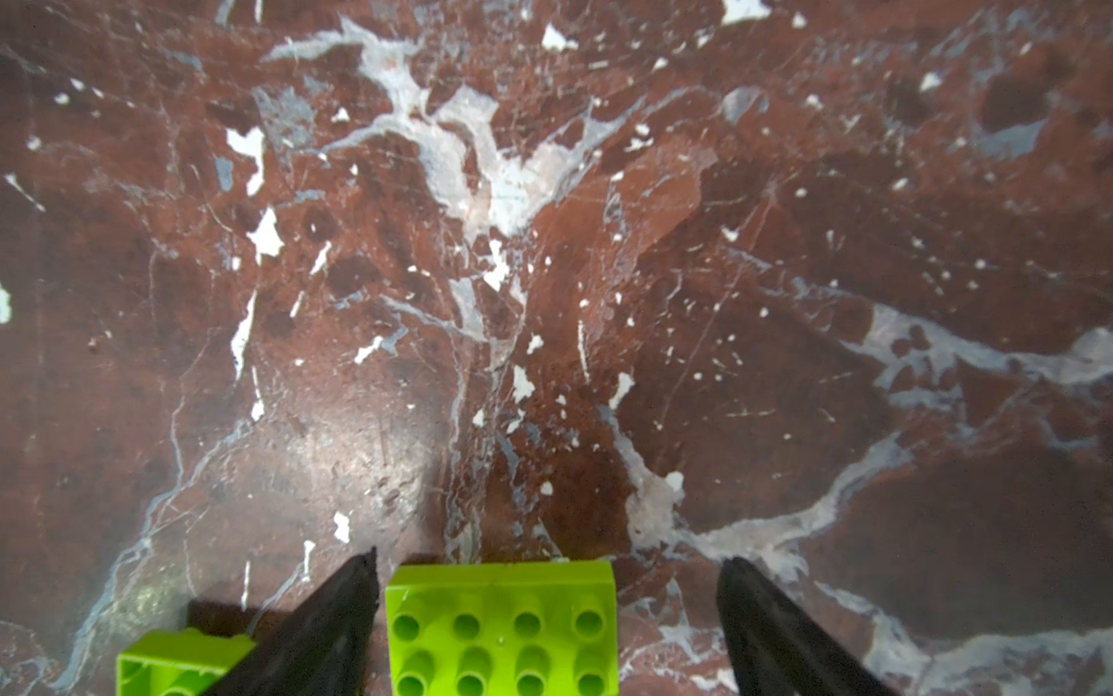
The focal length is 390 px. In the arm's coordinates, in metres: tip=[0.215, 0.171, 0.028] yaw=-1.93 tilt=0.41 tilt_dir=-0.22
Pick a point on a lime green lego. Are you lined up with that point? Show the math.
Lime green lego: pixel (488, 629)
Where the gripper would land: (541, 529)
Offset right in the picture ≈ -0.015 m
Offset up in the picture ≈ -0.020 m
Picture right, in the arm's axes = (cos(yaw), sin(yaw)) = (cos(-1.93), sin(-1.93)) = (-0.352, -0.936)
Picture up, in the arm's axes = (-sin(yaw), cos(yaw)) = (0.936, -0.352)
Move = offset right · picture right + offset up · picture up = -0.015 · (-0.352, -0.936) + (-0.020) · (0.936, -0.352) = (-0.013, 0.021) m
Goal = tip + move = (0.215, 0.171) + (-0.013, 0.021) = (0.202, 0.192) m
Length of the move = √((-0.013)² + 0.021²) = 0.025 m
Lined up (within 0.02 m)? 0.025 ≥ 0.02, so no
